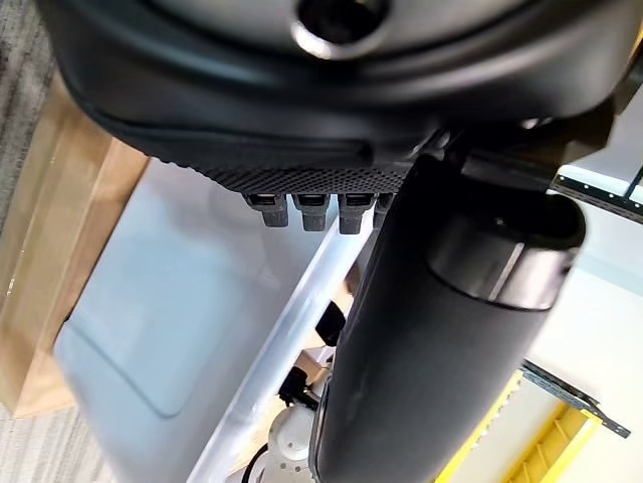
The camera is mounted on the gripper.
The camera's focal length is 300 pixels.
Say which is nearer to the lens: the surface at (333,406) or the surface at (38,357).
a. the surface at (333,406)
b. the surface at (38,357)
a
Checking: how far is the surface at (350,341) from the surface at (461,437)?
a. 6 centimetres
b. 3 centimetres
b
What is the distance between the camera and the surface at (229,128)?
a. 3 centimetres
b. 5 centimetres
b
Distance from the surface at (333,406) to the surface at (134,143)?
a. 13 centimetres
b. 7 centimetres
b
